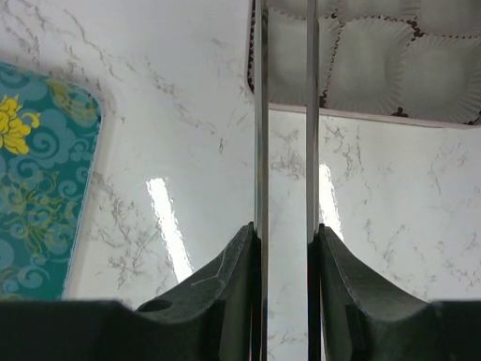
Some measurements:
The teal flowered tray seen at (46, 119) sits 11.9 in from the camera.
Centering the tool tip on the teal flowered tray seen at (46, 119) calls for a sideways translation of 7.9 in to the left.
